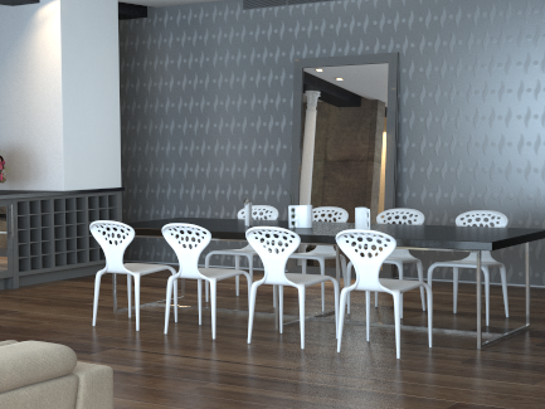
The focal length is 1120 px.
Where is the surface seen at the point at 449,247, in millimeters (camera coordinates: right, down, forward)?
(1179, 285, 7559)

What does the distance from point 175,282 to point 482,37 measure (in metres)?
4.16

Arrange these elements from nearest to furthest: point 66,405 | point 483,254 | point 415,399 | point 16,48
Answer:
point 66,405 < point 415,399 < point 483,254 < point 16,48

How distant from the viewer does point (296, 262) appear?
11865mm

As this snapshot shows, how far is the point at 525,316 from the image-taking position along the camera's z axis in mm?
8975

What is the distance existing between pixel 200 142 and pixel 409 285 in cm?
562

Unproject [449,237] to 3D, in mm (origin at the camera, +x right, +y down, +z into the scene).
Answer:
(1216, 224, 7797)

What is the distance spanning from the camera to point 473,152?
433 inches

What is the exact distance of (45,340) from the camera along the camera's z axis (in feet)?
26.2

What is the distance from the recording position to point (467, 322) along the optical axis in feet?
28.5

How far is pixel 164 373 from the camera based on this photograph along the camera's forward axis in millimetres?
6828

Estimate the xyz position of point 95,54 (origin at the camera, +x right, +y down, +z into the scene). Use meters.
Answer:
(-1.89, -1.60, 11.78)

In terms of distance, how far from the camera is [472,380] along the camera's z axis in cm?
660

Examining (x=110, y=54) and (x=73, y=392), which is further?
(x=110, y=54)

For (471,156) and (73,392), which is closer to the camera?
(73,392)

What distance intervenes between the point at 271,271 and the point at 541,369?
190cm

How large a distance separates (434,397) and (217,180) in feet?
22.0

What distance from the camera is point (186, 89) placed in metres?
12.8

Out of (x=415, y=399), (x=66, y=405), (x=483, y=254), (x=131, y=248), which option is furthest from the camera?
(x=131, y=248)

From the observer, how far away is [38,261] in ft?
36.8

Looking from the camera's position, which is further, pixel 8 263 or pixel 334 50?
pixel 334 50

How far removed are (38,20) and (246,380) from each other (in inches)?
241

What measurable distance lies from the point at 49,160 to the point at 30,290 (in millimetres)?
1478
